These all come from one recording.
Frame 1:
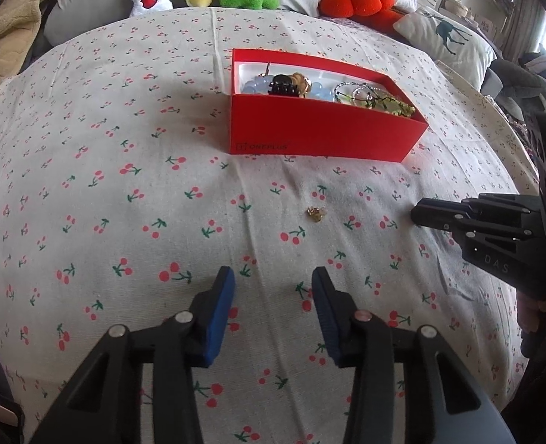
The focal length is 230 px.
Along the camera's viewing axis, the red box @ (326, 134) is 168 mm out.
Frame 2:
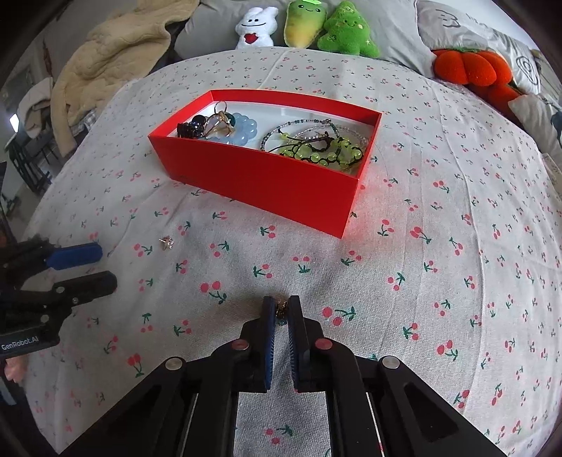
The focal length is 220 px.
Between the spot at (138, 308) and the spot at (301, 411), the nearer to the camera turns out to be the spot at (301, 411).
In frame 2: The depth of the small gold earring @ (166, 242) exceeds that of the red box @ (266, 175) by 24 mm.
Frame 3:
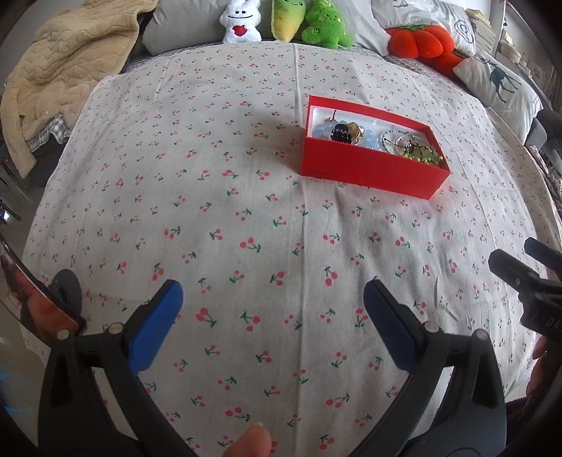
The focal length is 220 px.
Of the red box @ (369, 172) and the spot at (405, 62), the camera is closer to the red box @ (369, 172).
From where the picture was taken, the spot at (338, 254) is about 190 mm away.
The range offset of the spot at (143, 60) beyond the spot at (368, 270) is 369 mm.
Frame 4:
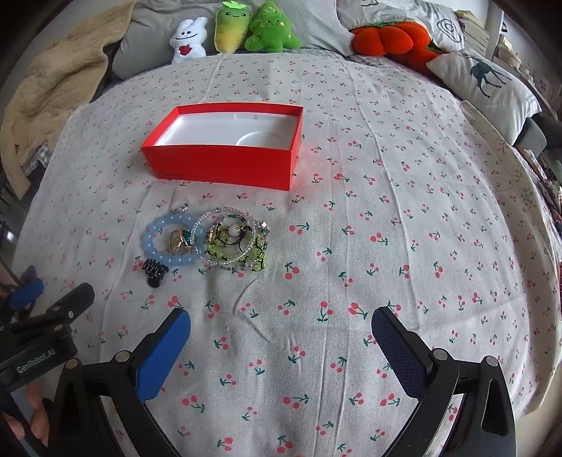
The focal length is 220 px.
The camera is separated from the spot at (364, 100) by 330 mm.
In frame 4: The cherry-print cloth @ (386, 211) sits 213 mm from the camera.
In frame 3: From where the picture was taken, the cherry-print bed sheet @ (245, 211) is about 206 mm away.
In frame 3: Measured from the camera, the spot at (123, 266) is 178 mm away.
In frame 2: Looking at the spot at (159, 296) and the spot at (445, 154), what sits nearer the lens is the spot at (159, 296).
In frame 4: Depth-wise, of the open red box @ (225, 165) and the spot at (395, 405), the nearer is the spot at (395, 405).
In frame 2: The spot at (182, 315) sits 122 mm from the camera.
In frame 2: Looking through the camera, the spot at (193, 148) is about 134 mm away.
